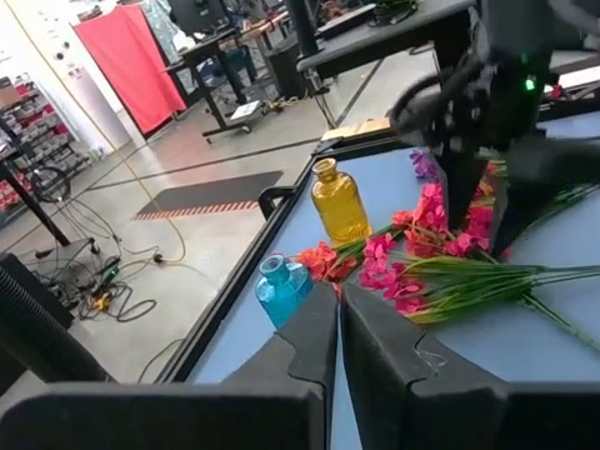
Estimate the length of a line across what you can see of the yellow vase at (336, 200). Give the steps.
Real size ≈ 5.7 cm
Endpoints: (317, 207), (357, 194)
Apparent size = √((357 − 317)² + (207 − 194)²) = 42 px
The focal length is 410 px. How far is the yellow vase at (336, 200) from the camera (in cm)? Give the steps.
Distance = focal length × real size / apparent size = 410 × 5.7 / 42 = 55.6 cm
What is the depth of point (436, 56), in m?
1.02
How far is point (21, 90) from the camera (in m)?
4.97
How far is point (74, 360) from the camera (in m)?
1.26
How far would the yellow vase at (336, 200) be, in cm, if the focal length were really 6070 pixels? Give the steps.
Distance = focal length × real size / apparent size = 6070 × 5.7 / 42 = 823.8 cm
